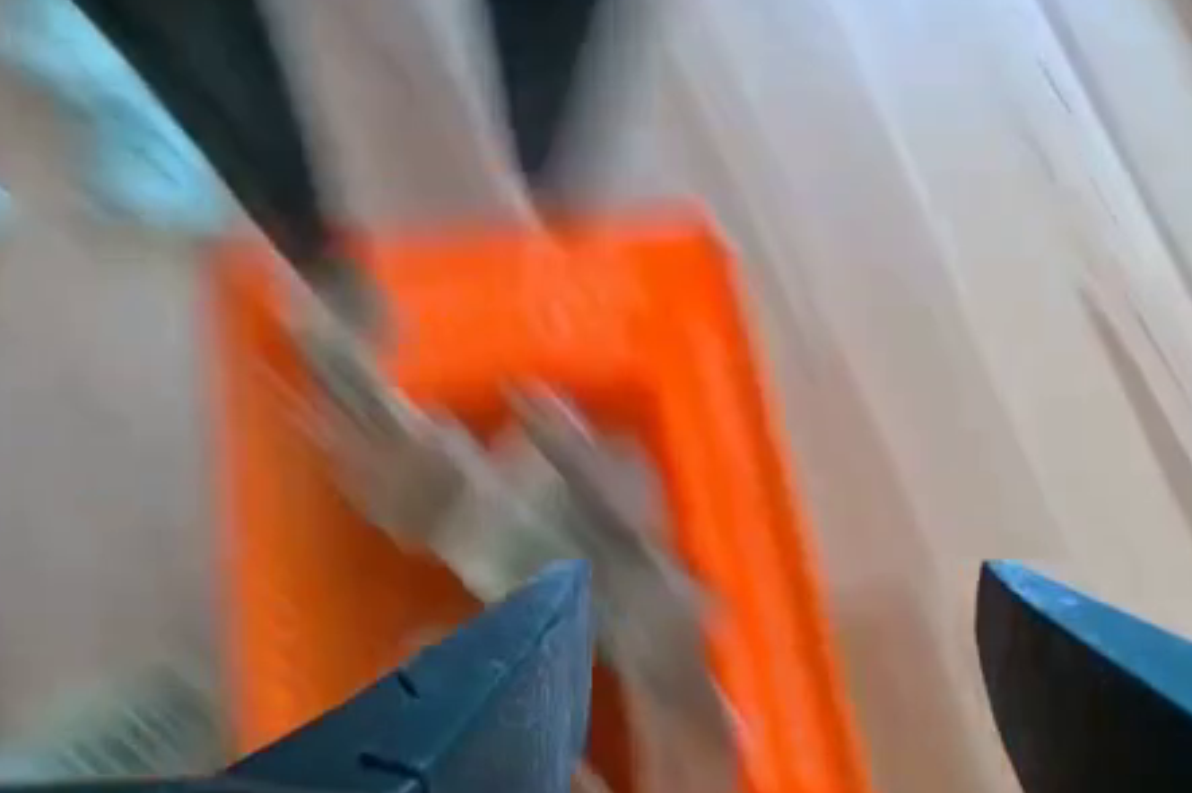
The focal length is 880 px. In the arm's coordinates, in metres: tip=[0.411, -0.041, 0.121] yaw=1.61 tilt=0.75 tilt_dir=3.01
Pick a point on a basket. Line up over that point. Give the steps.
Basket: pixel (741, 469)
Where the gripper would land: (685, 693)
Error right in the picture ≈ 0.009 m
Error up in the picture ≈ 0.050 m
Picture right, in the arm's axes = (cos(yaw), sin(yaw)) = (cos(1.61), sin(1.61)) = (-0.039, 0.999)
Picture up, in the arm's axes = (-sin(yaw), cos(yaw)) = (-0.999, -0.039)
Move = error right × picture right + error up × picture up = 0.009 × (-0.039, 0.999) + 0.050 × (-0.999, -0.039) = (-0.050, 0.007) m
Goal = tip + move = (0.411, -0.041) + (-0.050, 0.007) = (0.361, -0.034) m
Distance to move = √((-0.050)² + 0.007²) = 0.050 m
Lined up to begin with (within 0.02 m)? 0.050 ≥ 0.02, so no
